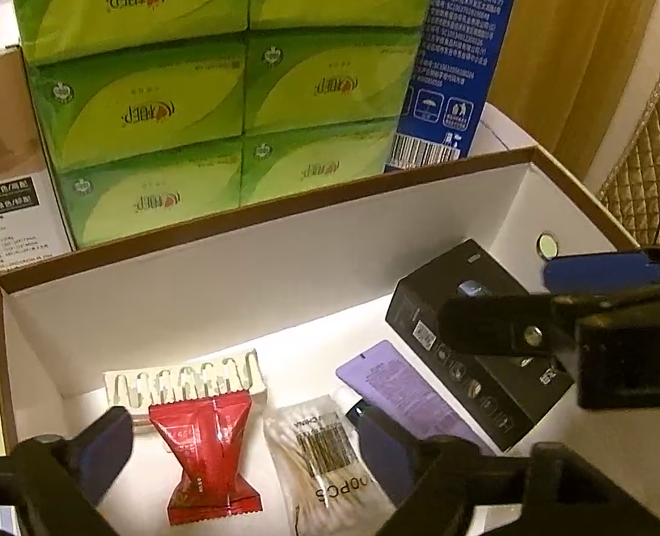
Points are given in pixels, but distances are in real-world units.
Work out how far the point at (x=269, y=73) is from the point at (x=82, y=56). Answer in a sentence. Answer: Taking depth into account, the point at (x=269, y=73) and the point at (x=82, y=56) are 12.6 cm apart.
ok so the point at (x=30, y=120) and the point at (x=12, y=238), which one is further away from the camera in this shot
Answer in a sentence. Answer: Seen from the camera, of the point at (x=30, y=120) and the point at (x=12, y=238) the further one is the point at (x=12, y=238).
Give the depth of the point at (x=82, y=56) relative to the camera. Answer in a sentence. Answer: The camera sees the point at (x=82, y=56) at a depth of 24.0 cm.
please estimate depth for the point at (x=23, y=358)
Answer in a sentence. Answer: Looking through the camera, the point at (x=23, y=358) is about 20.0 cm away.
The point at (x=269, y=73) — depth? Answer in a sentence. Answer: The distance between the lens and the point at (x=269, y=73) is 31.5 cm.
